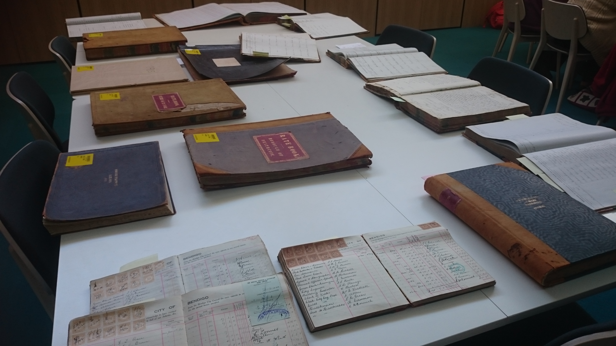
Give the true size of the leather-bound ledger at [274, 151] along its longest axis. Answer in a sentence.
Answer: It's about 0.46 meters long.
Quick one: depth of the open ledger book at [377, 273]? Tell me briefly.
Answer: Looks like 1.22 meters.
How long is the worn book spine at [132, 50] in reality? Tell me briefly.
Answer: 0.42 meters.
